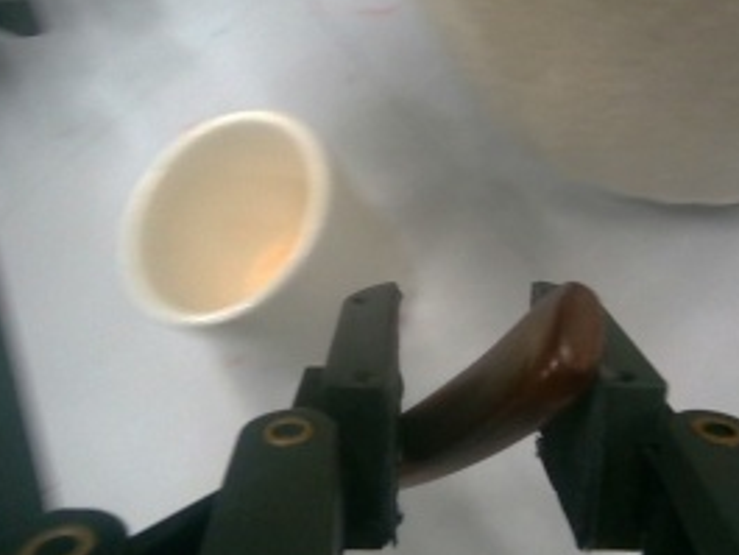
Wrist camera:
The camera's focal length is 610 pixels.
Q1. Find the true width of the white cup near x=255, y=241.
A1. Roughly 0.059 m

